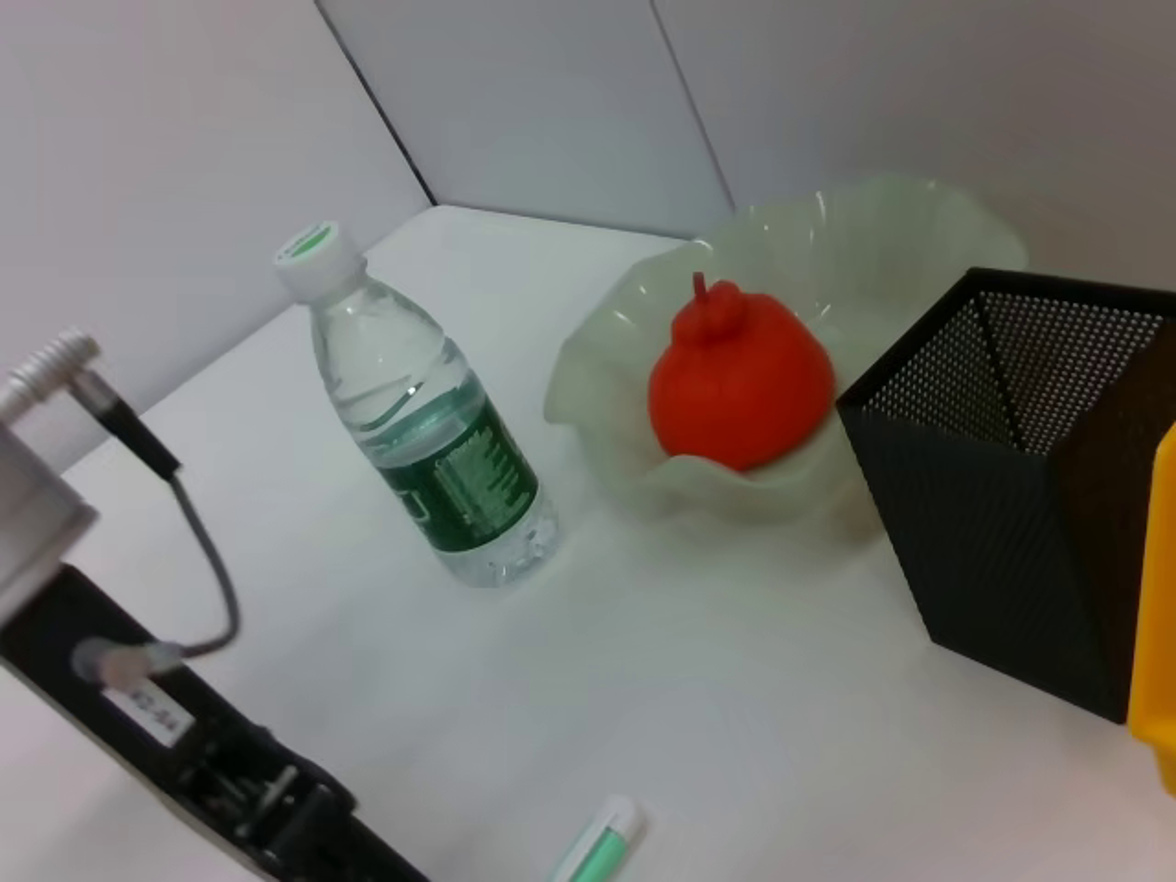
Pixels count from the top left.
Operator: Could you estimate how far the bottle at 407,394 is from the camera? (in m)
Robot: 0.456 m.
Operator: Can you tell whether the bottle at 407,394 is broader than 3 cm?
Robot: Yes.
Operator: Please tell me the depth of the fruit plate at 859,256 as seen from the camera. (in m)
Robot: 0.542 m.
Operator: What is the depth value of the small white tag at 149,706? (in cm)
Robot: 32.4 cm.
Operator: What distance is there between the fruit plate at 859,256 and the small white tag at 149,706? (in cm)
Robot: 37.5 cm.
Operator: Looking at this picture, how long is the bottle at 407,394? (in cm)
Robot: 17.6 cm.
